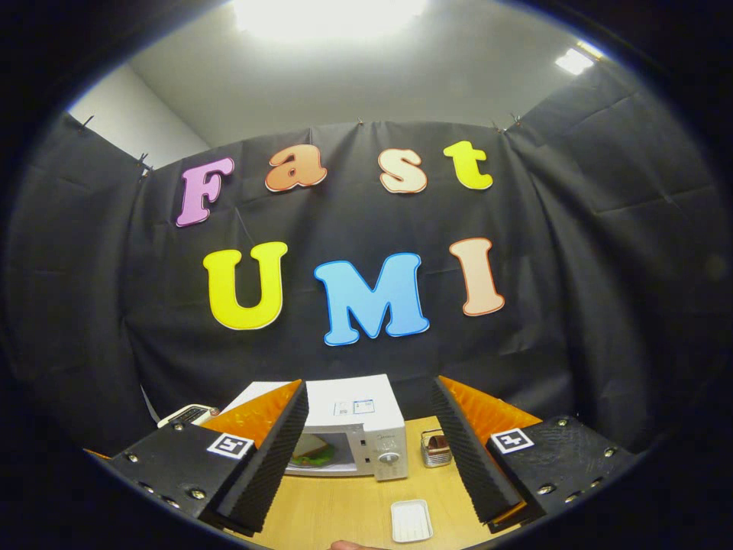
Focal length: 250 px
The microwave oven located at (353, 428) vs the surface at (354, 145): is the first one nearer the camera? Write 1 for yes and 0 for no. 1
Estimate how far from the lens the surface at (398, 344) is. Approx. 30.8 inches.
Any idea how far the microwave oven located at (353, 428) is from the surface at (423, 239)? Approx. 27.3 inches.
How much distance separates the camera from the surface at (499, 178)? Approx. 34.8 inches.
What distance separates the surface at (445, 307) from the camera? Approx. 31.9 inches.
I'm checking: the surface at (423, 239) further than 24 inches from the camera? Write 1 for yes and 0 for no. 1
